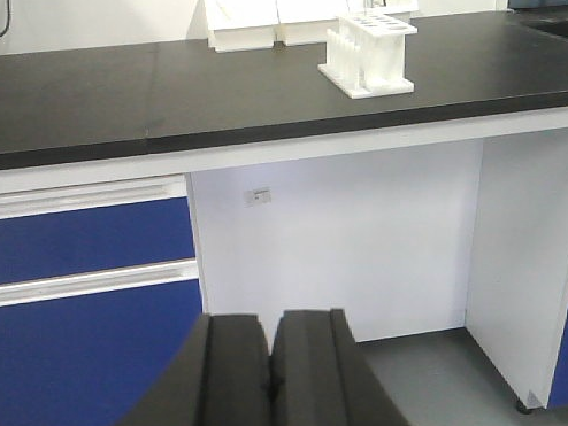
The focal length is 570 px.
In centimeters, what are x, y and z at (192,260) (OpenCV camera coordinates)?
(-14.6, 7.5, 89.5)

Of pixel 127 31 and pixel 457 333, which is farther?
pixel 457 333

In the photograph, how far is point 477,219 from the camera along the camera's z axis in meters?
1.38

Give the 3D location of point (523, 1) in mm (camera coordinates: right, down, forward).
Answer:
(618, -547, 1485)

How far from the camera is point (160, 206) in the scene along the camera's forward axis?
847mm

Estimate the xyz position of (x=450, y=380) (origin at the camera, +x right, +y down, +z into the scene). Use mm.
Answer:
(401, 406, 1388)

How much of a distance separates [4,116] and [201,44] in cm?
59.0

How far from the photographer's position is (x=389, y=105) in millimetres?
854

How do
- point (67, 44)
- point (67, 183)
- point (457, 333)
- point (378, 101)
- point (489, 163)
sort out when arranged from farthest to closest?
point (457, 333), point (67, 44), point (489, 163), point (378, 101), point (67, 183)

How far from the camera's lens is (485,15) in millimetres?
1480

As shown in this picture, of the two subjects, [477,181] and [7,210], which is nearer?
[7,210]

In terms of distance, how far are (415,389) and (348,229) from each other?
41.7 centimetres

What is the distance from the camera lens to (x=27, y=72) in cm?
118.4

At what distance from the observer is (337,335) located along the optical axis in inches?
4.04

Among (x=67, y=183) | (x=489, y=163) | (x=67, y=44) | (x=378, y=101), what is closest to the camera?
(x=67, y=183)

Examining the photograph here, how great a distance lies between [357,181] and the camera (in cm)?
129.5

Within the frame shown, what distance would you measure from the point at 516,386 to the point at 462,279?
0.28 metres

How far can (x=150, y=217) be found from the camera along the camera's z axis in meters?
0.85

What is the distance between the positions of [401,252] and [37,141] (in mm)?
904

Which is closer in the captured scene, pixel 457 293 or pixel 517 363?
pixel 517 363

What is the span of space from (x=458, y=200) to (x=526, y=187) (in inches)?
8.52

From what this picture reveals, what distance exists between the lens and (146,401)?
8.3cm

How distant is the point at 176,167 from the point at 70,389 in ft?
1.46
